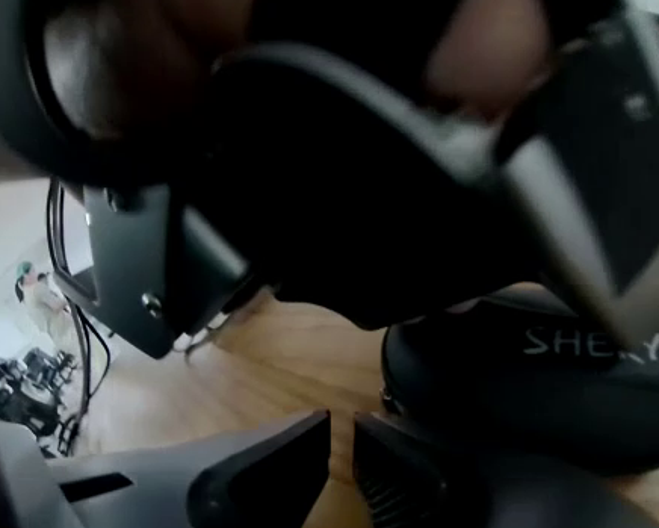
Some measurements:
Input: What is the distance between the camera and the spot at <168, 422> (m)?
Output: I'd say 0.17 metres.
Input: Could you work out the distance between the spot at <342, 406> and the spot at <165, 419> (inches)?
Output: That's roughly 8 inches.
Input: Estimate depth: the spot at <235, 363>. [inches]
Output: Roughly 8 inches.
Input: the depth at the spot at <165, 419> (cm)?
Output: About 18 centimetres from the camera.
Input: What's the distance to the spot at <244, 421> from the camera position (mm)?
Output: 144 millimetres.
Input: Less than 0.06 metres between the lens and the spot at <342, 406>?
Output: No
